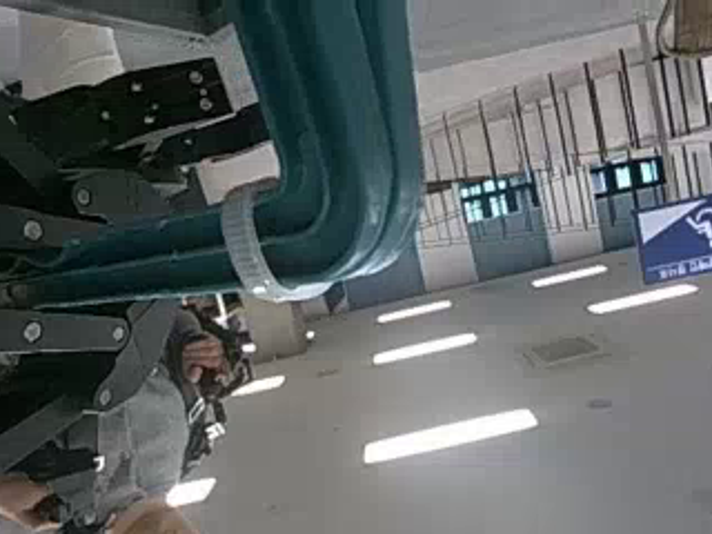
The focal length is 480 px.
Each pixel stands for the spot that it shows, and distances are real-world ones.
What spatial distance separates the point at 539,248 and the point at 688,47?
6.617 metres

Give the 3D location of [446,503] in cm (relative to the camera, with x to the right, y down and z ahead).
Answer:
(53.6, 140.9, 280.2)

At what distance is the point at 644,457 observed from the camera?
262.1cm

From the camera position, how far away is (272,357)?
23.101 feet

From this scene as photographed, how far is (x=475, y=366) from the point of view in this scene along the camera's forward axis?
4721mm

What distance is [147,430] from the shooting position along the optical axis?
1.015 metres

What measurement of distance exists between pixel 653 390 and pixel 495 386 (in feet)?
4.153

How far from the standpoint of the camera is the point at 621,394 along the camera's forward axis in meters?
3.345

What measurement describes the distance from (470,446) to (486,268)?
5100 millimetres

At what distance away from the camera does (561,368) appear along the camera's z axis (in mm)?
4060

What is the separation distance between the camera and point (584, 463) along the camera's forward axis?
2.739 metres

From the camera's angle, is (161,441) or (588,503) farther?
(588,503)

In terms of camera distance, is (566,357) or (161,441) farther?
(566,357)

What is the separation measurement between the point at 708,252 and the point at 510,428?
192.6cm

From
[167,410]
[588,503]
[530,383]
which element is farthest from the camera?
[530,383]

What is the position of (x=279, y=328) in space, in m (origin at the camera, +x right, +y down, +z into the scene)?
(-1.073, 0.873, 6.960)

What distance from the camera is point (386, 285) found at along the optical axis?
837.1 cm
